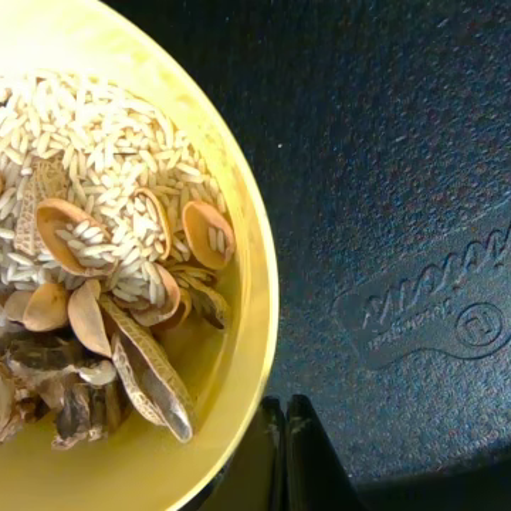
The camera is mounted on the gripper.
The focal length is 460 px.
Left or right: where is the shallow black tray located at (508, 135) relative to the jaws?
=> Right, no doubt.
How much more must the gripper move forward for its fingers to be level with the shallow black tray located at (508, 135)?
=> Approx. 5.4 cm.
